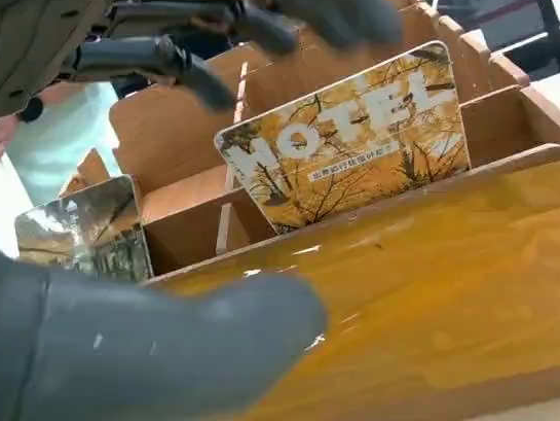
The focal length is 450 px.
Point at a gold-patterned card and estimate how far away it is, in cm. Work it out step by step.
Pixel: (360, 142)
Opposite edges: (247, 191), (457, 102)
Span in the image = sqrt((457 - 247)^2 + (191 - 102)^2) = 228 px
Actual span ≈ 5.2 cm
Depth = focal length * actual span / span in the image = 450 * 5.2 / 228 = 10.3 cm
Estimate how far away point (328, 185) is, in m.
0.111
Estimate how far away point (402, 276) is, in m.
0.115
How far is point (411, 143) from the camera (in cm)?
10.4
